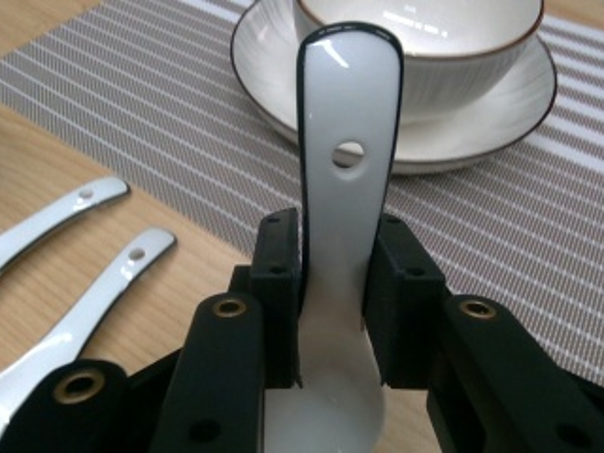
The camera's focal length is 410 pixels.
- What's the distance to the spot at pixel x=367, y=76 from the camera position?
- 2.9 inches
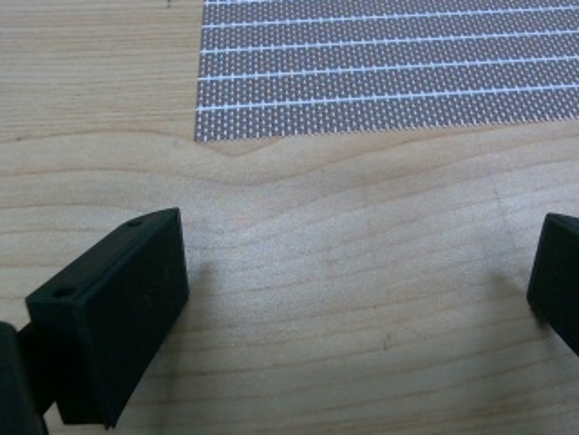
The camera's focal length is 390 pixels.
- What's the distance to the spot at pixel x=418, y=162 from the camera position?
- 4.6 inches
